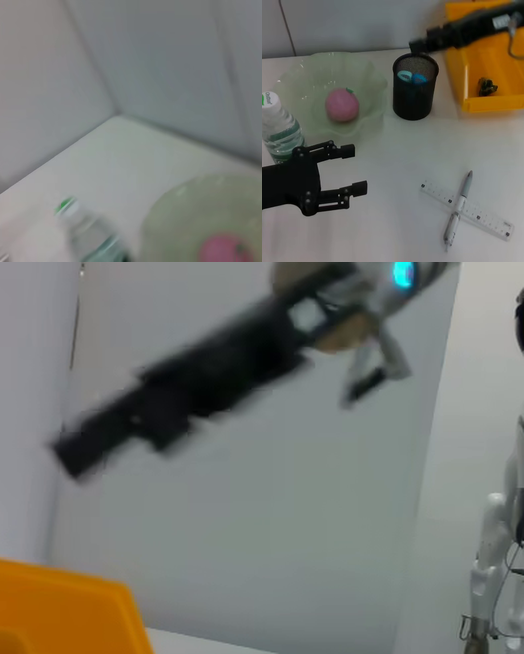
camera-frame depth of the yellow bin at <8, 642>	41.3 cm
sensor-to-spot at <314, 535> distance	86.0 cm
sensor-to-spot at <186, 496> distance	88.7 cm
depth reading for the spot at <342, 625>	85.6 cm
